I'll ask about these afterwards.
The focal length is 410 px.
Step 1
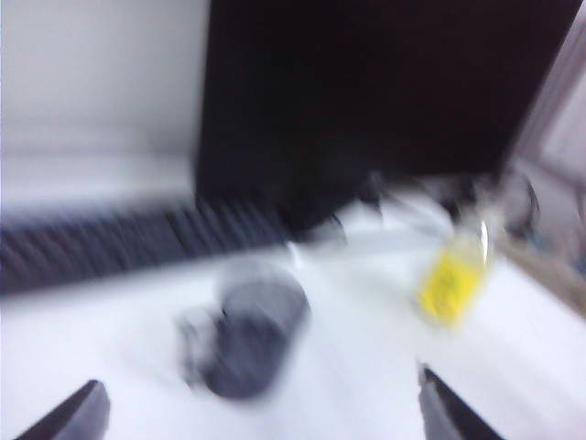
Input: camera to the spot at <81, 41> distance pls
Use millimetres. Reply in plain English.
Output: It's about 444 mm away.
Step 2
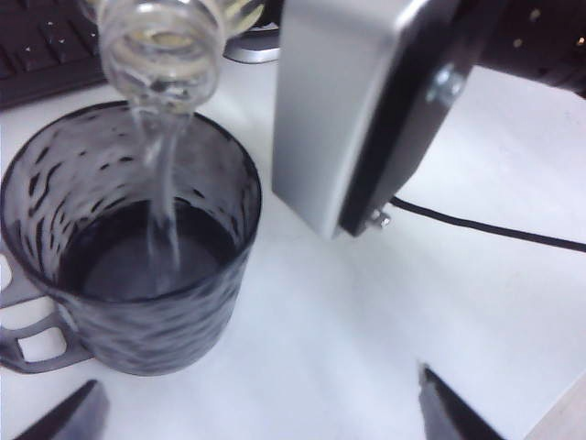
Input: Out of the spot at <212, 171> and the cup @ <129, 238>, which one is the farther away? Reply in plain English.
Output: The cup @ <129, 238>, it's more distant.
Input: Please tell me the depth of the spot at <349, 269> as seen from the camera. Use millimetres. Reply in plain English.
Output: Roughly 244 mm.
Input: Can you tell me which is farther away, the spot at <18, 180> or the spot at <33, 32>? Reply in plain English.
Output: The more distant is the spot at <33, 32>.
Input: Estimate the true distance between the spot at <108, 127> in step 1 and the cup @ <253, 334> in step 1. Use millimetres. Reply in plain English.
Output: Somewhere around 338 mm.
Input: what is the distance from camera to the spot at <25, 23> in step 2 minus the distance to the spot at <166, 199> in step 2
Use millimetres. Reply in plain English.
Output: It's 65 mm deeper.
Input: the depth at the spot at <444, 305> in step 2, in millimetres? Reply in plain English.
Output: The depth is 245 mm.
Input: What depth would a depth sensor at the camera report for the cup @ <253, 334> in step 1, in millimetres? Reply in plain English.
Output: Around 311 mm.
